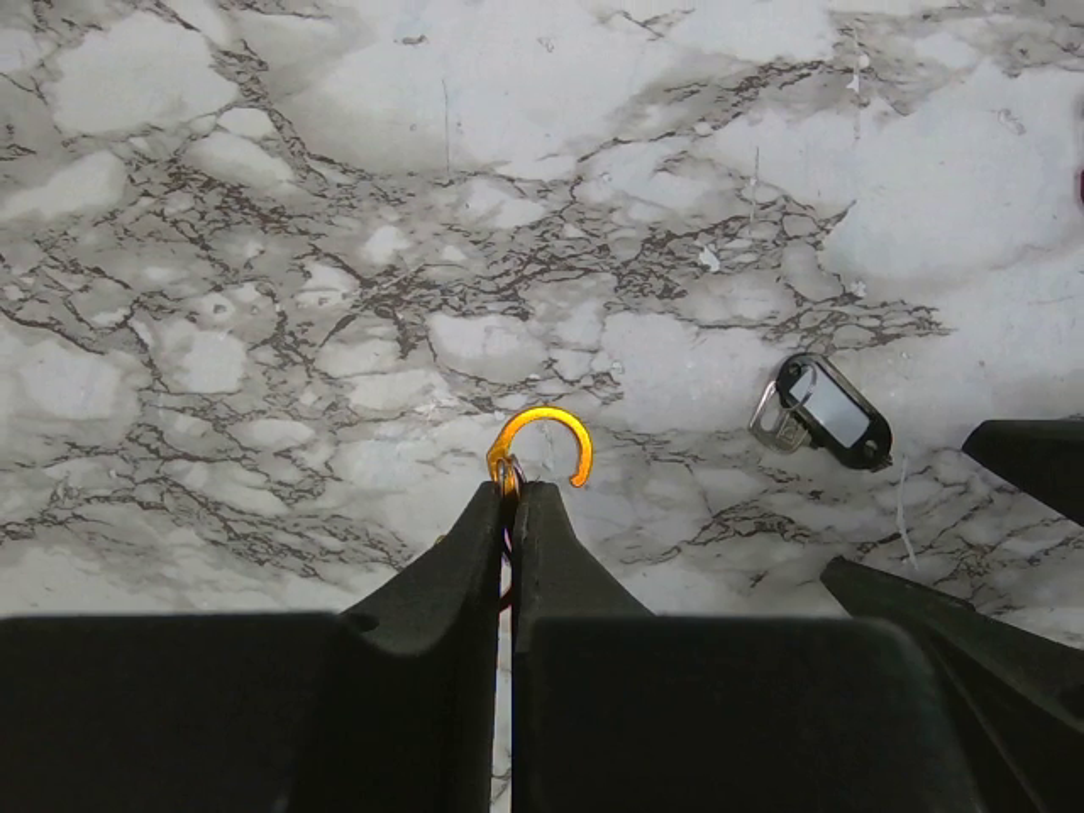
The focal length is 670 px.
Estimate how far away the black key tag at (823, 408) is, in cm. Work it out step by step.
True size ≈ 4.5 cm
Edges: (762, 395), (886, 423)
Apparent size = √((886 − 762)² + (423 − 395)²) = 127 px
Depth = focal length × true size / apparent size = 670 × 4.5 / 127 = 23.7 cm
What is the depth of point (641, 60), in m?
0.233
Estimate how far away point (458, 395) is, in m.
0.224
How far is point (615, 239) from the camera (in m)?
0.230
